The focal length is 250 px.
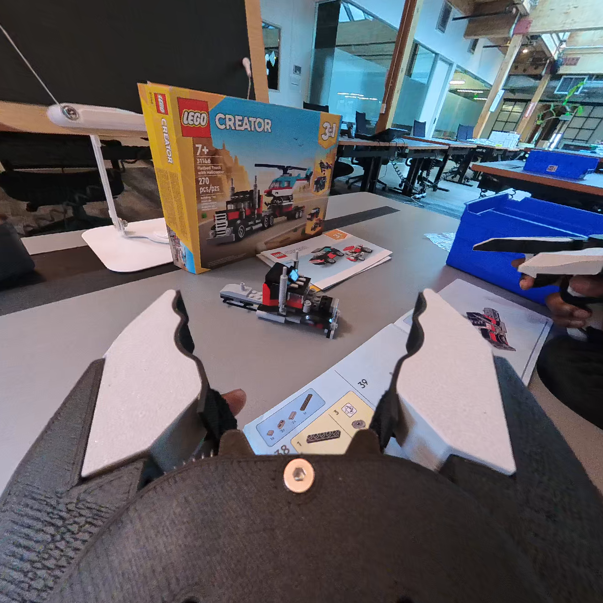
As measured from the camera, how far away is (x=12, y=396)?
18.0 cm

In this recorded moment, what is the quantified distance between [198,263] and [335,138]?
0.28 meters

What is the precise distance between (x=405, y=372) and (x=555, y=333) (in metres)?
0.37

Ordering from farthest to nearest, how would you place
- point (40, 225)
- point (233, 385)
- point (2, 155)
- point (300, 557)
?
point (40, 225)
point (2, 155)
point (233, 385)
point (300, 557)

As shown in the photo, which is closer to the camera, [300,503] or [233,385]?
[300,503]

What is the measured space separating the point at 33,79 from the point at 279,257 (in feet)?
0.97

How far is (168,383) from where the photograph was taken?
7.2 cm

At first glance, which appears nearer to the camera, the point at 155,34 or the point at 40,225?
the point at 155,34

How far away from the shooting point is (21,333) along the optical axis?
0.23m

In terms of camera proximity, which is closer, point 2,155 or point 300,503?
point 300,503

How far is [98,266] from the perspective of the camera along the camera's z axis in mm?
323

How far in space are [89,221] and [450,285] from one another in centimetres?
194.4

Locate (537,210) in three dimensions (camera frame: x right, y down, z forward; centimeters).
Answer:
(44.0, -17.0, 47.2)

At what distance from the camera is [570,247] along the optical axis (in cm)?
27.3

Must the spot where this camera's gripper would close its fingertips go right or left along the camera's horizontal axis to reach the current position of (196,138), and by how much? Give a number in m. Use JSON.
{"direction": "left", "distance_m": 0.105}

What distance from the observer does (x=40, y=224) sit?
4.735ft

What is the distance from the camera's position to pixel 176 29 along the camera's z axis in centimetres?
29.3

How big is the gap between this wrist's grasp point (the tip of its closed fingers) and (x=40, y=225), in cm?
199.6

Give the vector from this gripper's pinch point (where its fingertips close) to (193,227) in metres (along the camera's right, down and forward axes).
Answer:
(-0.126, -0.078, 0.154)

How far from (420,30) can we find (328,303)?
7.19 m

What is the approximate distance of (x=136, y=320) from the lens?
0.10m

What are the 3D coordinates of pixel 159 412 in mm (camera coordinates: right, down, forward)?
(-36, 29, 65)

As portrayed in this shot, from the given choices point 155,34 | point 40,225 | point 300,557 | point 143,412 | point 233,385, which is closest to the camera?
point 300,557

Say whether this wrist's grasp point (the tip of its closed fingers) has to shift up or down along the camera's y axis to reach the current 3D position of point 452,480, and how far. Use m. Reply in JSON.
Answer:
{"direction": "down", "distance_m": 0.048}

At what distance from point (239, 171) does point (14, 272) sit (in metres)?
0.27

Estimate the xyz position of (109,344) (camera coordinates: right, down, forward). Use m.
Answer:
(-0.172, 0.038, 0.227)

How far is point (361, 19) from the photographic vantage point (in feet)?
13.77
